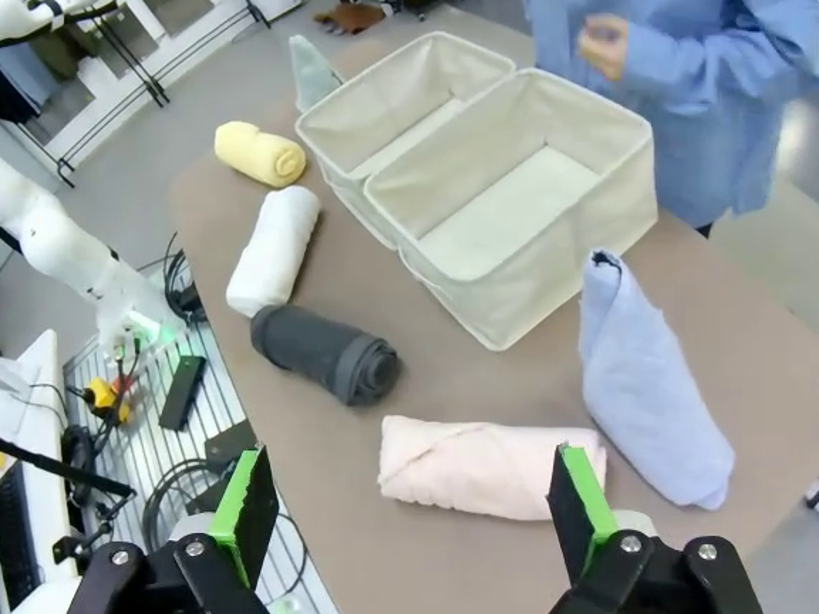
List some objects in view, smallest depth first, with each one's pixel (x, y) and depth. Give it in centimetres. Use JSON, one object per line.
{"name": "light blue rolled towel", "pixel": [639, 385], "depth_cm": 40.0}
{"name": "white rolled towel", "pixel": [485, 468], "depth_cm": 44.5}
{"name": "dark gray rolled towel", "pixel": [359, 367], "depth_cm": 55.5}
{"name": "beige fabric storage bin", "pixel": [499, 211], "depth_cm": 68.1}
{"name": "white rolled towel", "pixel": [265, 275], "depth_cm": 68.6}
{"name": "beige fabric storage bin", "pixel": [386, 110], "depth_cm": 78.6}
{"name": "yellow rolled towel", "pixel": [272, 159], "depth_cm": 82.4}

